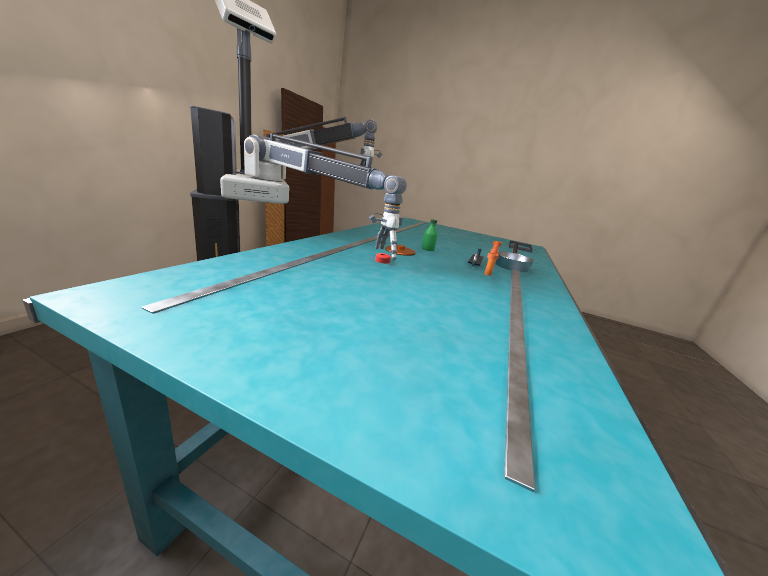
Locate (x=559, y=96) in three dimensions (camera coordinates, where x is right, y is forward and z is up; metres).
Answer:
(1.778, 2.931, 1.941)

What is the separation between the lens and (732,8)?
2.350m

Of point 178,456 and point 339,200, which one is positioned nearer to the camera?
point 178,456

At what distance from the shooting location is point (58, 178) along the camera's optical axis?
1695 millimetres

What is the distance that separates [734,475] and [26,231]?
4028 mm

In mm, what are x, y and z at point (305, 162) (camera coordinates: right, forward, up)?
(-320, 1178, 511)

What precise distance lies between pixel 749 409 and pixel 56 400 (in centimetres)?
413.3

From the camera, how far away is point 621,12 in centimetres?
259.8

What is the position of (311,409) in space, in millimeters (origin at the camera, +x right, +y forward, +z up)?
(-103, 411, -173)

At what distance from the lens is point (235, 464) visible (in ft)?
3.755

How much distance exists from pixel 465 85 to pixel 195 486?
4.013 m

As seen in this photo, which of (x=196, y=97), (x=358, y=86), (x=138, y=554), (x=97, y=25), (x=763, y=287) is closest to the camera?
(x=138, y=554)

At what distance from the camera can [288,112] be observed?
288.7cm

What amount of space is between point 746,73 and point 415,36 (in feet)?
9.839

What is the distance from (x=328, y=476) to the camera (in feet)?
1.143

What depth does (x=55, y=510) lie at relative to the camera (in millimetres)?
924

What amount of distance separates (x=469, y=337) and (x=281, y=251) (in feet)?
2.430

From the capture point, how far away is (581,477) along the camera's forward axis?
37.5 cm

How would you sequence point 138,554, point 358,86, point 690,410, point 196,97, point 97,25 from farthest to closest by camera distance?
point 358,86 > point 196,97 > point 690,410 > point 97,25 > point 138,554

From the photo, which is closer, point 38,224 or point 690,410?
point 38,224

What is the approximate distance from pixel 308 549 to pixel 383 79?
14.054 ft

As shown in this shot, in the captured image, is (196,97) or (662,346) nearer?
(196,97)

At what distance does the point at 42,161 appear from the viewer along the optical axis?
63.80 inches
